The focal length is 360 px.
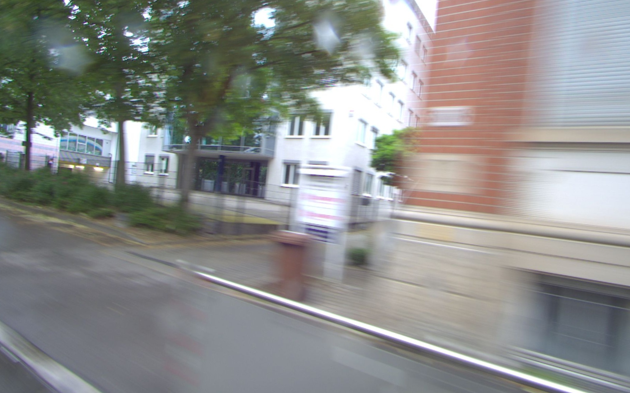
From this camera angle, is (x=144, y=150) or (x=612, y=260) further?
(x=144, y=150)

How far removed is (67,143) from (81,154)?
1.99 m

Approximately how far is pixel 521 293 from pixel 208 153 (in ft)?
85.7

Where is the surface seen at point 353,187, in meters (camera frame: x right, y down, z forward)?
(2.60, -0.57, 23.96)

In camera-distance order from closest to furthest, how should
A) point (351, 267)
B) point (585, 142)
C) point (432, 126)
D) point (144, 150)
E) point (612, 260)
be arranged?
point (612, 260) → point (585, 142) → point (432, 126) → point (351, 267) → point (144, 150)

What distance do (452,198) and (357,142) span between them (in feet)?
67.7

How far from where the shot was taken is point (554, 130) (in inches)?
129

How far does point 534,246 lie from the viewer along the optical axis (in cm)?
319

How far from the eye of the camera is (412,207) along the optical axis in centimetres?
378

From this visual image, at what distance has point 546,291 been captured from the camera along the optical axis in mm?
3314

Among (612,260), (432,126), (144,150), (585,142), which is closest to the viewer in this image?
(612,260)

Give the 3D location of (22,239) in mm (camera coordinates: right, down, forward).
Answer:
(-5731, 817, 6974)

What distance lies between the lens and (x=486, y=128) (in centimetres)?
345

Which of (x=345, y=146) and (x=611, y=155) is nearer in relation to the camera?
(x=611, y=155)

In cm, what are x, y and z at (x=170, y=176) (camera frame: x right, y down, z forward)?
(-1261, -172, 3123)

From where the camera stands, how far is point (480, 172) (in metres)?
3.44

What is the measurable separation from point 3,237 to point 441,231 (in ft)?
26.8

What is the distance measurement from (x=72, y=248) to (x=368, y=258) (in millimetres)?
5910

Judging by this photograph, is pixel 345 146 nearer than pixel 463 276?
No

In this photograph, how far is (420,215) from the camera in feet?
11.9

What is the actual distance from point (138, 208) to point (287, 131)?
16328 millimetres

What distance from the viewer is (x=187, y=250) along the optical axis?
7.80 metres

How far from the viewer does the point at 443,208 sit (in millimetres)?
3593
